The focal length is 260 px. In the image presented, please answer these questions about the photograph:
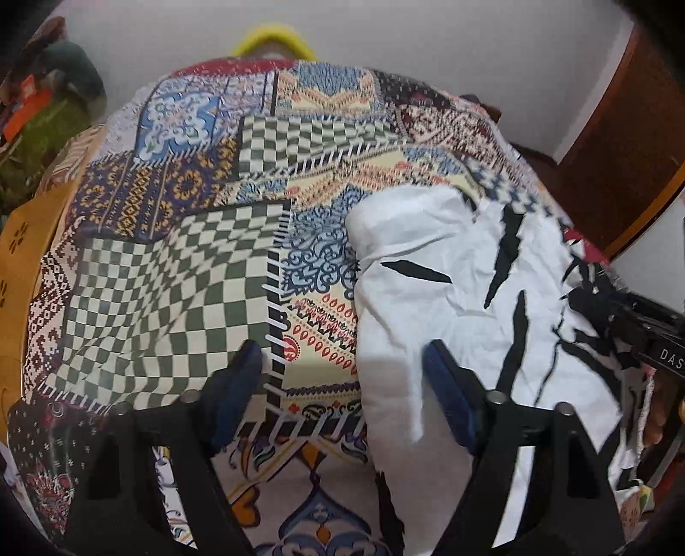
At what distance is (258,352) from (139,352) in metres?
0.126

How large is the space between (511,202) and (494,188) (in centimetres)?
2.1

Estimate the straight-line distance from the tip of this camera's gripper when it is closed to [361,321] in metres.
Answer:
0.016

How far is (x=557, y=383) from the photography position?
0.102 m

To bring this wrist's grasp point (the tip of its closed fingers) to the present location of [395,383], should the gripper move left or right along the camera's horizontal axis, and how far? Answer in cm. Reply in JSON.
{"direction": "right", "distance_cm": 2.2}

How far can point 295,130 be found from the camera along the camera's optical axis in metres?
0.284

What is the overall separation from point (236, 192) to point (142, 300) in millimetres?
143

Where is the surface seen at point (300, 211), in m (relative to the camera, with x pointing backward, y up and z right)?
(-0.224, 0.056, -0.038)

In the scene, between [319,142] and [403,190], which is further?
[319,142]

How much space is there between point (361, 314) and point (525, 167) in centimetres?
50.1

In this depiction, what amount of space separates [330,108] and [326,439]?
1.339 ft

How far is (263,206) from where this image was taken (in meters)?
0.229

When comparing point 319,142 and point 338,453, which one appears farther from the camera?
point 319,142

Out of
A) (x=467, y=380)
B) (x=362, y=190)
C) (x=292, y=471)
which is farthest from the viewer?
(x=362, y=190)

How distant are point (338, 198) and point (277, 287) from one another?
112 millimetres

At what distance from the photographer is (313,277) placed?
0.508ft

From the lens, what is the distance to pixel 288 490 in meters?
0.098

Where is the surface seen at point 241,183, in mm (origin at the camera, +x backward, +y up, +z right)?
(-252, 97, -108)

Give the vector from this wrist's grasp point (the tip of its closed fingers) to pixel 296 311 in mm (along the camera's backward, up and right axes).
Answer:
(-13, 15, -26)

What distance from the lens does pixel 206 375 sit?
134 millimetres

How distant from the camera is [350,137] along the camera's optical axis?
0.946ft

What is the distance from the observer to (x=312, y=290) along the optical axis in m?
0.149

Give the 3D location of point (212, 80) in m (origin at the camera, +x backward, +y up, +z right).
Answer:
(-0.313, 0.333, -0.224)

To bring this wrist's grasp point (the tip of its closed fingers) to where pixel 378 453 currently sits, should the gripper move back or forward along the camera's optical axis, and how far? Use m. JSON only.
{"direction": "back", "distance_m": 0.032}

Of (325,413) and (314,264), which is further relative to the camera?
(314,264)

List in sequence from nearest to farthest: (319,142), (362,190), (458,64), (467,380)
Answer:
(467,380), (362,190), (319,142), (458,64)

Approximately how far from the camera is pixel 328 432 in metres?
0.109
